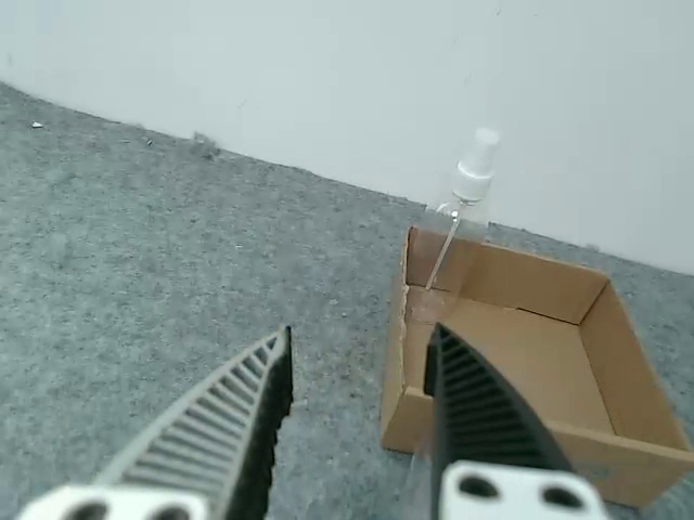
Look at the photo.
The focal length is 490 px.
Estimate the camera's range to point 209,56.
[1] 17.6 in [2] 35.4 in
[1] 17.6 in
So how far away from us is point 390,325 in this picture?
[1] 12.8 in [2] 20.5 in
[1] 12.8 in
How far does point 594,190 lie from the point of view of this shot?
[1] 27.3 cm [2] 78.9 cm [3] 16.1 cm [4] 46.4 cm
[4] 46.4 cm
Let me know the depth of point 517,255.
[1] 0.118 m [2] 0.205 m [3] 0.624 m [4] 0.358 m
[4] 0.358 m
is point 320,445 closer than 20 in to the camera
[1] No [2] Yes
[2] Yes
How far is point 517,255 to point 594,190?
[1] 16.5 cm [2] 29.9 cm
[1] 16.5 cm
